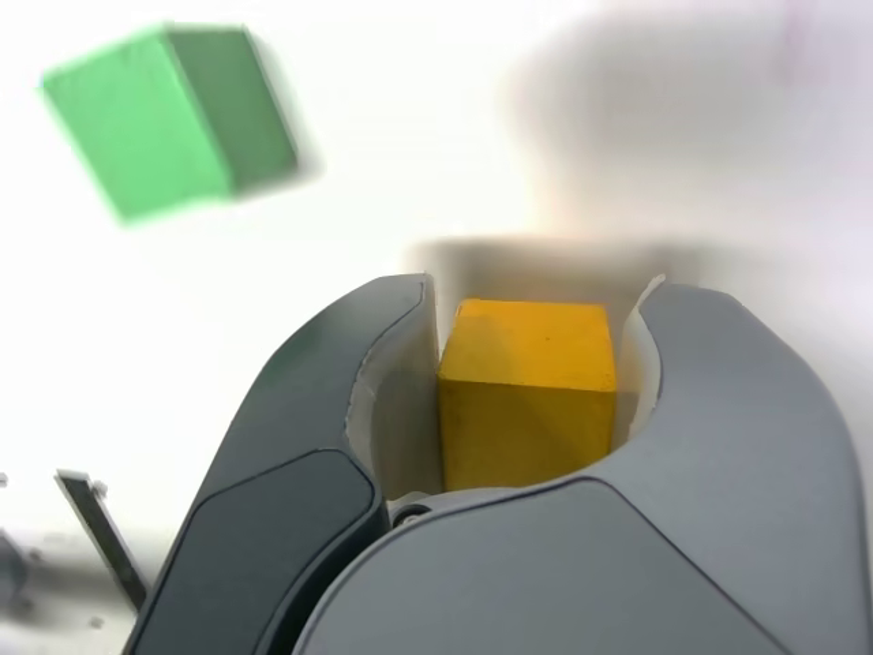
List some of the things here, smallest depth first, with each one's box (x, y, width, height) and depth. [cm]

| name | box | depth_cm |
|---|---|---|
| green cube | [42, 26, 255, 194] | 12.7 |
| black metal strip | [56, 471, 91, 140] | 28.3 |

